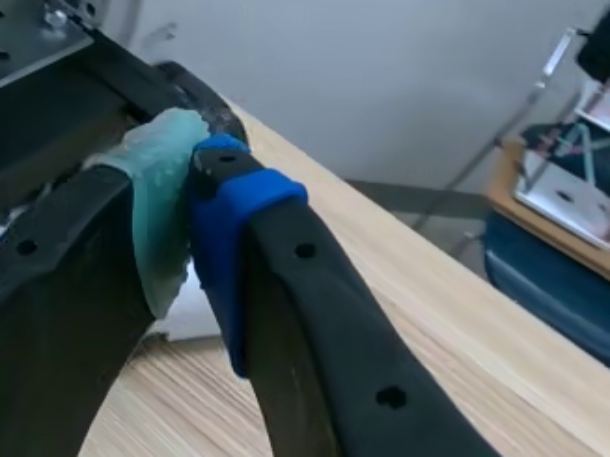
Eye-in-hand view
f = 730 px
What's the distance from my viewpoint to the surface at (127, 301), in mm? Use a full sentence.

The surface at (127, 301) lies at roughly 111 millimeters from the camera.

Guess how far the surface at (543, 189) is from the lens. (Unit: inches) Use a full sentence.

Seen from the camera, the surface at (543, 189) lies at a depth of 47.0 inches.

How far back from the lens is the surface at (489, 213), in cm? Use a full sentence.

From the lens, the surface at (489, 213) is about 116.3 centimeters away.

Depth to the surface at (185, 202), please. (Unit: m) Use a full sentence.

Measured from the camera, the surface at (185, 202) is 0.122 meters away.

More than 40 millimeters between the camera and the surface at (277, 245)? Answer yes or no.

Yes.

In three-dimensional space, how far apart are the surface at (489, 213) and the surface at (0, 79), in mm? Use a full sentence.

As the crow flies, the surface at (489, 213) to the surface at (0, 79) is 1010 millimeters.

